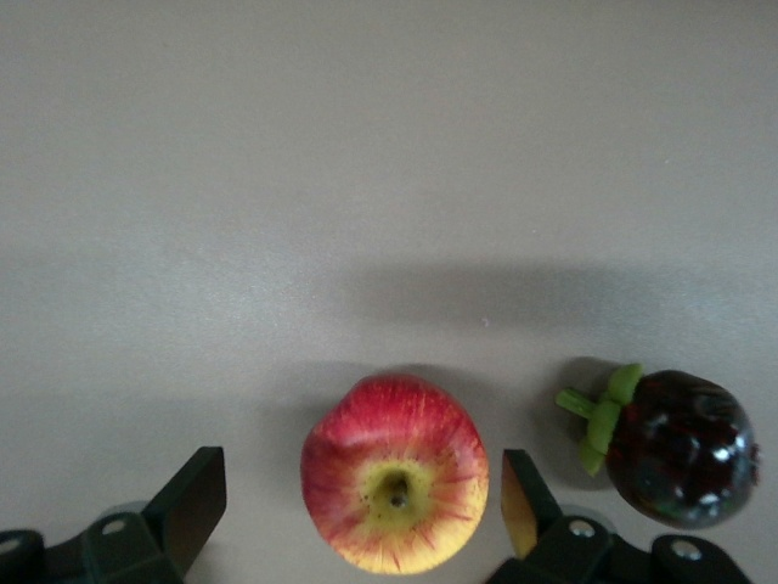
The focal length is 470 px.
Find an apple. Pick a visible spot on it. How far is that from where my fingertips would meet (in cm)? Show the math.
Where the fingertips would meet: at (363, 475), depth ≈ 16.4 cm
Apple: at (395, 465), depth ≈ 16.6 cm
Ahead = object depth − fingertip depth = 16.6 − 16.4 = 0.2 cm
Right of the fingertips ≈ 1.1 cm
Down from the fingertips ≈ -0.3 cm
Straight-line distance = √(ahead² + right² + down²) = √(0.2² + 1.1² + (-0.3)²) = 1.2 cm
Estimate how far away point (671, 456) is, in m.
0.18
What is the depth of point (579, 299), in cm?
22.6
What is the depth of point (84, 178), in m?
0.23
